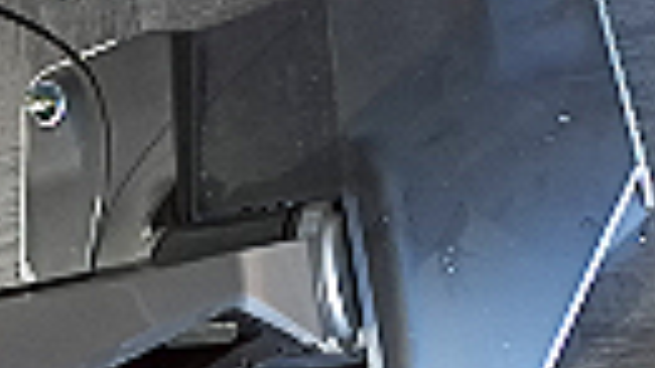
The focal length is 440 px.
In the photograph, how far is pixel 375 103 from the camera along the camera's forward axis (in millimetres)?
425

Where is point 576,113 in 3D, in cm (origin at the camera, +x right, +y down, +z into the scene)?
(20.3, -5.7, 36.7)

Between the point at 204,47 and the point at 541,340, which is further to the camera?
the point at 204,47

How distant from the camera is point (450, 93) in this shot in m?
0.40

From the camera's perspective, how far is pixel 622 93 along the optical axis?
1.176ft

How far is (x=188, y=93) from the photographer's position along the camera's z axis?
0.49 meters

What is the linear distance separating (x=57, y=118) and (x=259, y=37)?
0.26 metres

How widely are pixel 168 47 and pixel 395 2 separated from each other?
245 millimetres

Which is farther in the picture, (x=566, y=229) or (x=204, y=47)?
(x=204, y=47)

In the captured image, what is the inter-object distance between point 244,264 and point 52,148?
1.260 feet

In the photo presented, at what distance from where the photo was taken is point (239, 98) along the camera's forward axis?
483 mm

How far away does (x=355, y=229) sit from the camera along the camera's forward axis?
398mm

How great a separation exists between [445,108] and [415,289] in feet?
0.54

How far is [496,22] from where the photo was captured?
1.295 ft

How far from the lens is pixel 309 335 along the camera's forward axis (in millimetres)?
313

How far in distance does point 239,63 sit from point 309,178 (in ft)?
0.54

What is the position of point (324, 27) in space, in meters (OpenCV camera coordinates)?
(-0.003, -0.163, 0.467)

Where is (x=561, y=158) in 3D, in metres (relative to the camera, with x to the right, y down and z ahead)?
(0.190, -0.020, 0.366)

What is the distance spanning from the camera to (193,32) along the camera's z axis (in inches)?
20.54

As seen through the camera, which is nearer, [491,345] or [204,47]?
[491,345]

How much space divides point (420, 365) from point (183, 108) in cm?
35.3
